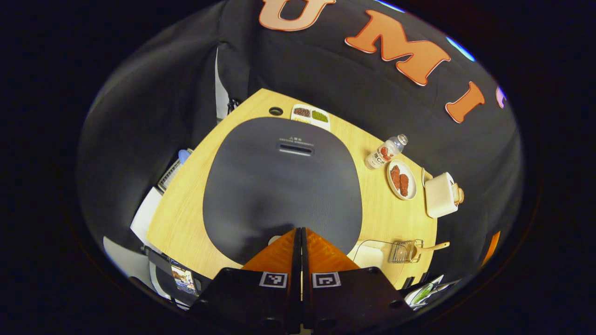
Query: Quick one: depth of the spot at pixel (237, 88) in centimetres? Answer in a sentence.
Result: The camera is 73.1 centimetres from the spot at pixel (237, 88).
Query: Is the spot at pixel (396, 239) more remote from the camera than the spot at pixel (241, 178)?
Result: yes
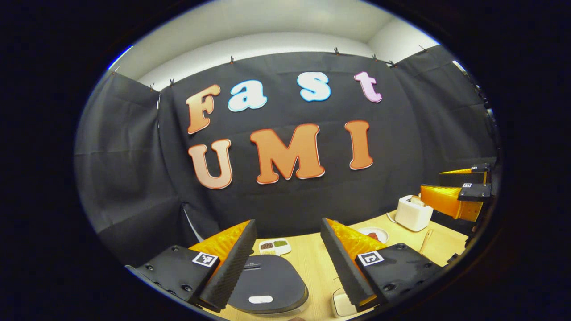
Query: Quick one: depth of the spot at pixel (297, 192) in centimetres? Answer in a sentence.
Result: The camera is 75.6 centimetres from the spot at pixel (297, 192).
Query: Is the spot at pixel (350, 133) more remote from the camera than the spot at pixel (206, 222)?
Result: no
